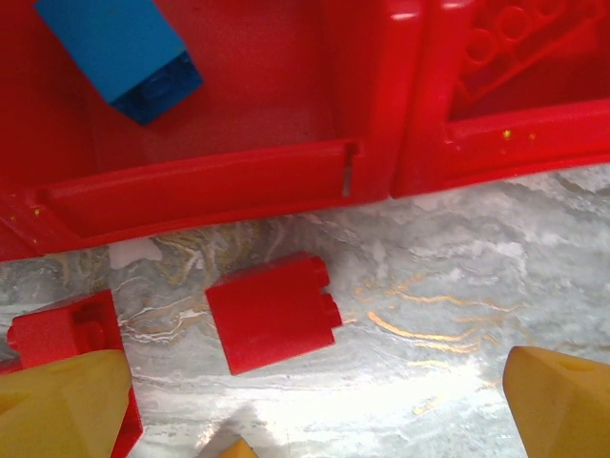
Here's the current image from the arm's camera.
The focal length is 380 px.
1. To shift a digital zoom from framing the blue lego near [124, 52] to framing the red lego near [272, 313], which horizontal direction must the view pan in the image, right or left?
right
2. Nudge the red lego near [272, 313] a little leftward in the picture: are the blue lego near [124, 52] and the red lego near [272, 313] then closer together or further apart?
closer together
